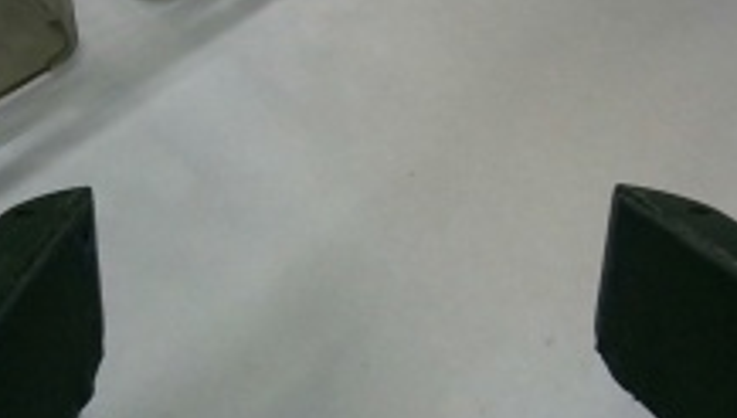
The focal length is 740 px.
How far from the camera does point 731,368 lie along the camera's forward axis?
3.21 inches

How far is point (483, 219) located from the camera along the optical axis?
20.3 centimetres

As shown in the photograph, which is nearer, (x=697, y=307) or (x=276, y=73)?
(x=697, y=307)

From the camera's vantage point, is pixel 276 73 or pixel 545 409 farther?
pixel 276 73

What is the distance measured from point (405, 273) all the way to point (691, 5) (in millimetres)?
163

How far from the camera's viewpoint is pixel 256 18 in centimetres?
22.7

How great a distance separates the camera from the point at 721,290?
0.081 metres

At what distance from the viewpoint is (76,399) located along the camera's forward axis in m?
0.089

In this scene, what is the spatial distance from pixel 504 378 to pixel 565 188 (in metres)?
0.062

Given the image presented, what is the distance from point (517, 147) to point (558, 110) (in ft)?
0.075

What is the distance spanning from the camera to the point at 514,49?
243 mm

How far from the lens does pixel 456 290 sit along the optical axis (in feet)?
0.621

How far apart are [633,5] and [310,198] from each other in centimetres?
14.8

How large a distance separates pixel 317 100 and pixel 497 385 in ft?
0.305

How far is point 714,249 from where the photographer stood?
83 mm

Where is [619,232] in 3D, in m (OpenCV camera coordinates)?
(0.031, 0.003, 0.096)

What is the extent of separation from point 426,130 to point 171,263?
8.4cm

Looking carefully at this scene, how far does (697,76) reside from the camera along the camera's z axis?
0.253 meters

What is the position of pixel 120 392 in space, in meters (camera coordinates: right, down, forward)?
(-0.054, 0.040, 0.157)

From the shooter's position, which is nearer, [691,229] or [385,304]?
[691,229]

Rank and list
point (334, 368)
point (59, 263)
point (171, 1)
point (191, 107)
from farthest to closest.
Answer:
point (171, 1) > point (191, 107) > point (334, 368) > point (59, 263)

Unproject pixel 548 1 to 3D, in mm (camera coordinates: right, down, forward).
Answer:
(62, -72, 260)

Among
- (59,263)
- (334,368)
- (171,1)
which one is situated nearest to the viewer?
(59,263)
